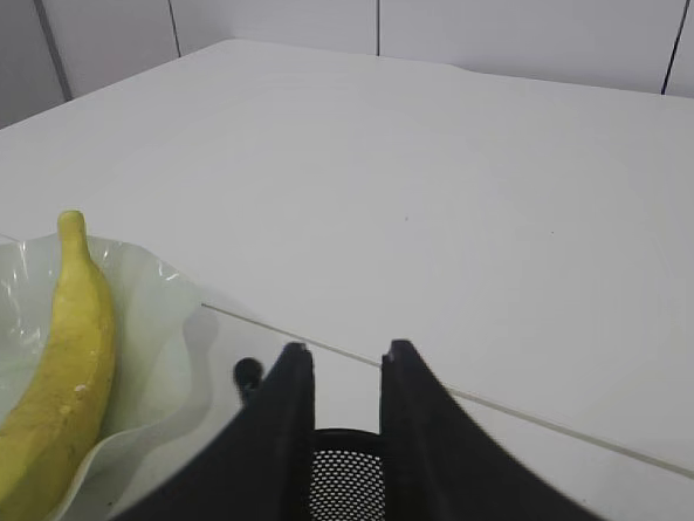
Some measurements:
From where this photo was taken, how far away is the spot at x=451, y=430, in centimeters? Approximately 8.4 cm
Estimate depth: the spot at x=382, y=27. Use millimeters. Approximately 834 mm
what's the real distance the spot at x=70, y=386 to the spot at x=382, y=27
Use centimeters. Approximately 70.2 cm
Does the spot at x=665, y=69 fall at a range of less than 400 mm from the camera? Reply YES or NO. NO
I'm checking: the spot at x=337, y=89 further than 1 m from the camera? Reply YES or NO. NO
